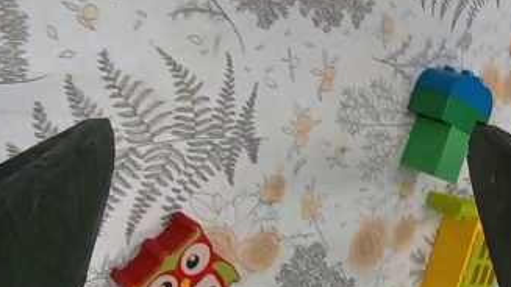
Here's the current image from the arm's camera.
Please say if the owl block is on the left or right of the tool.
left
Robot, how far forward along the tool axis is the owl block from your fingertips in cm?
3.4
